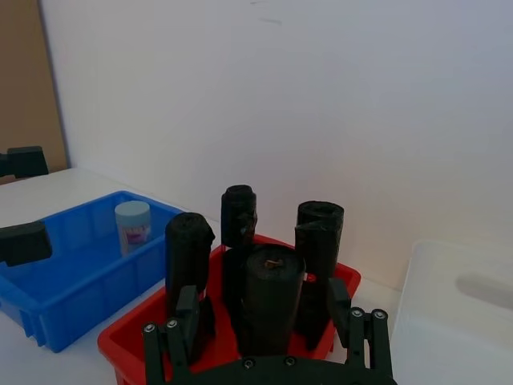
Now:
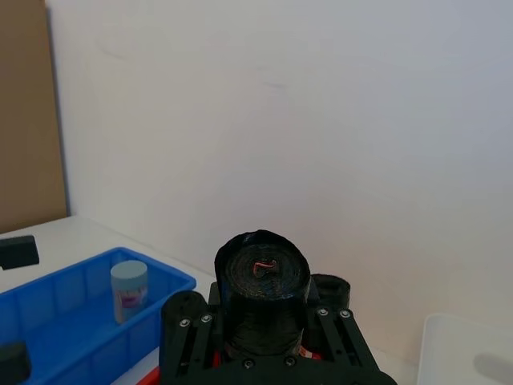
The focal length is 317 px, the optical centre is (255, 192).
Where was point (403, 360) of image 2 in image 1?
[392, 289]
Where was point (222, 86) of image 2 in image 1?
[219, 24]
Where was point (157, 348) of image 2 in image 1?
[162, 279]
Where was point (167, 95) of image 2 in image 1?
[162, 37]
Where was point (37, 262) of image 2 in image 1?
[48, 169]
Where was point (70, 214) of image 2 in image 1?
[70, 166]
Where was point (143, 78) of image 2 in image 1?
[137, 18]
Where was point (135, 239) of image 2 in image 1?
[136, 187]
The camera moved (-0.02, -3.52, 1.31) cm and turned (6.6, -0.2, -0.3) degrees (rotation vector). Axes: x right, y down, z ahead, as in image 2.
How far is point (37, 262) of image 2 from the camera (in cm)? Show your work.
Same point in image 1: (48, 169)
Lens distortion: small
Without the rotation = (48, 169) rotated by (-6.6, 0.2, 0.3) degrees = (50, 204)
Disparity in y = 204 - 262 = -58 px
Pixels from centre = 204 - 192 = 12 px
Depth = (focal length × move down - pixels from centre × move ahead) / disparity = (317 × (-3.52) - 12 × 1.31) / (-58) = (-1115.84 - 15.72) / (-58) = -1131.56 / (-58) = 19.5 cm
